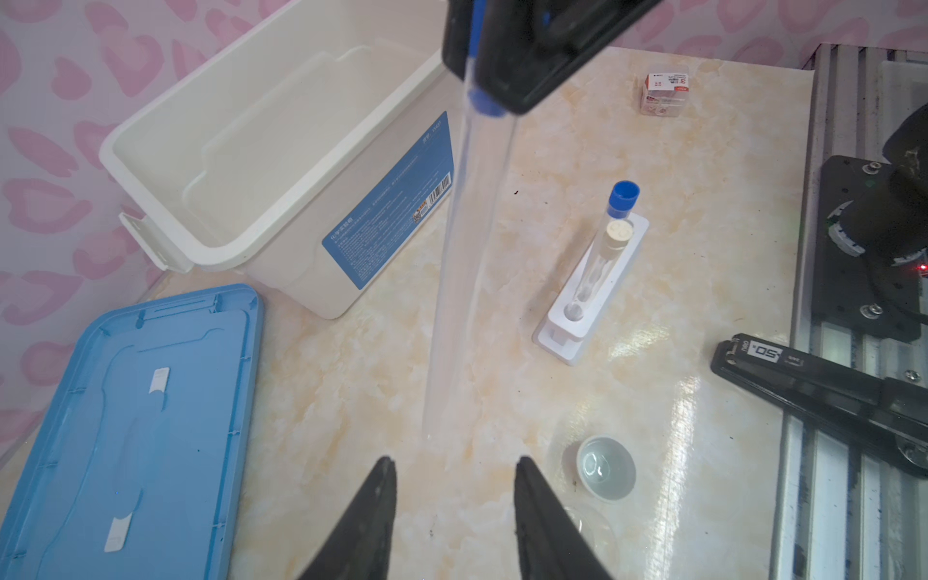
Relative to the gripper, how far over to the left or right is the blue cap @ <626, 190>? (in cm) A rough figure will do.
Right: 11 centimetres
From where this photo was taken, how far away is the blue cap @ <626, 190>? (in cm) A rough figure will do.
Around 20 centimetres
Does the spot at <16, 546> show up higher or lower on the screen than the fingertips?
Lower
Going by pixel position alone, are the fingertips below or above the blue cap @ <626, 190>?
Below
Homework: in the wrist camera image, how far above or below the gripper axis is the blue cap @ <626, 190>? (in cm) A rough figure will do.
Up: 5 centimetres
